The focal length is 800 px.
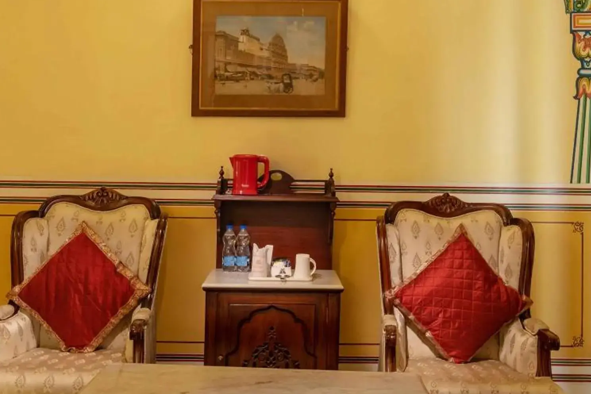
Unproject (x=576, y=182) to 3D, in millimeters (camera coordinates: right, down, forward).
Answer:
(1651, -88, 4740)

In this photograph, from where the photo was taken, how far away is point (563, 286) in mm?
4777

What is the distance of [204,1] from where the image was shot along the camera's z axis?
462cm

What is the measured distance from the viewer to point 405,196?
4.72m

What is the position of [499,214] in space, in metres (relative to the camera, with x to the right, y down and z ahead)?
(1.10, 0.09, 4.33)

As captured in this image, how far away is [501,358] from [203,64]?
2309 millimetres

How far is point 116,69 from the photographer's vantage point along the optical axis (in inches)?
183

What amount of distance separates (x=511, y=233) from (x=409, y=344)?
0.79 meters

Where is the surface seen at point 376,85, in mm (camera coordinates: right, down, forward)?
(473, -656, 4692)

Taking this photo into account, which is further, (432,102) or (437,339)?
(432,102)

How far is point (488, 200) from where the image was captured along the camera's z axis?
4.73 meters

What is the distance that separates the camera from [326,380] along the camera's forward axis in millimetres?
3212

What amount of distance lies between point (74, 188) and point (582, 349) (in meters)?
3.16

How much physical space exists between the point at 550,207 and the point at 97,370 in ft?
9.04

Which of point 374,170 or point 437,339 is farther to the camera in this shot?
point 374,170

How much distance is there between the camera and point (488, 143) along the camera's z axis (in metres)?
4.72

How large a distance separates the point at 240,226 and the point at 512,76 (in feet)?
5.99

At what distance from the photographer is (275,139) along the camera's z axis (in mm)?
4700

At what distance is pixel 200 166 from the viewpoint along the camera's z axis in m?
4.68

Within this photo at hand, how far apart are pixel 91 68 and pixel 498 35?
7.90ft
